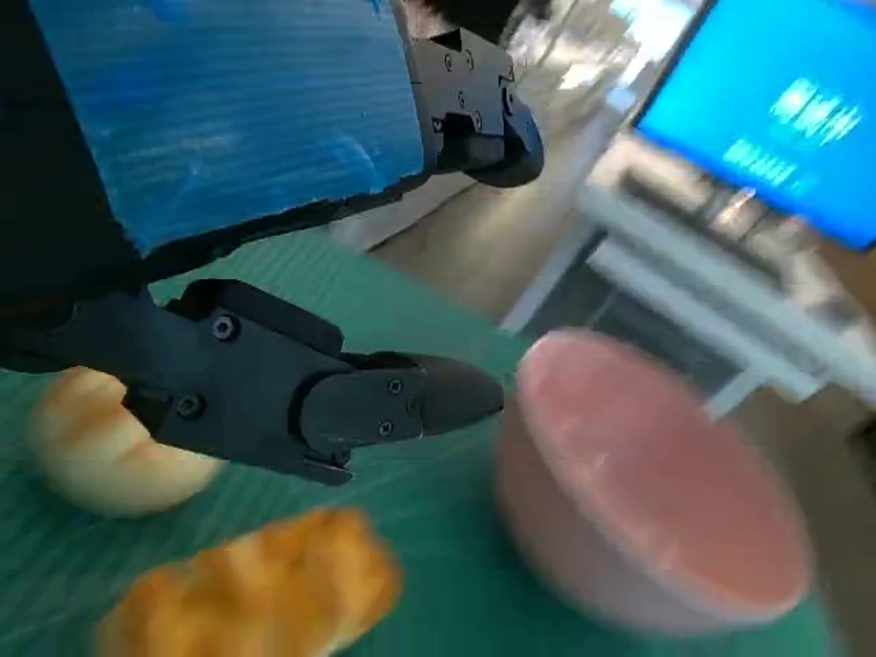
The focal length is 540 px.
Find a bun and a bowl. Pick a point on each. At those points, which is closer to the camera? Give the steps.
Bun: pixel (96, 445), depth ≈ 21.1 cm
Bowl: pixel (645, 493), depth ≈ 37.5 cm
Depths: 21.1 < 37.5
Closer: bun
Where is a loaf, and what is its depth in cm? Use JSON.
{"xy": [253, 587], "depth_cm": 19.3}
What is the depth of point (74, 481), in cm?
21.3
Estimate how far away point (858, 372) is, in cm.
102.5
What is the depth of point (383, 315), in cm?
44.8
